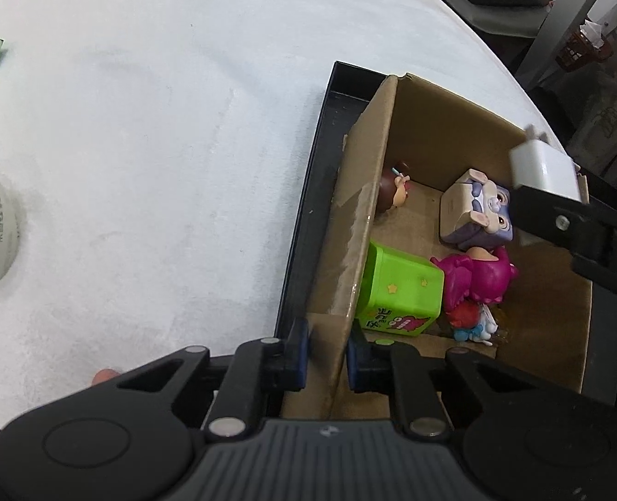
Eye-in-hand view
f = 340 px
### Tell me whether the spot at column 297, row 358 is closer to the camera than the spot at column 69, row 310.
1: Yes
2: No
1

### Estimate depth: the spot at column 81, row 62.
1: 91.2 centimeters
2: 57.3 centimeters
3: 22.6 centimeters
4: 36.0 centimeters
3

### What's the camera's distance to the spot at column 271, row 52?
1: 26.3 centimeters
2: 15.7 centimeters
1

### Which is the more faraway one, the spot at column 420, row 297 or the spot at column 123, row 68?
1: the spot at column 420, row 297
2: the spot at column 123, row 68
2

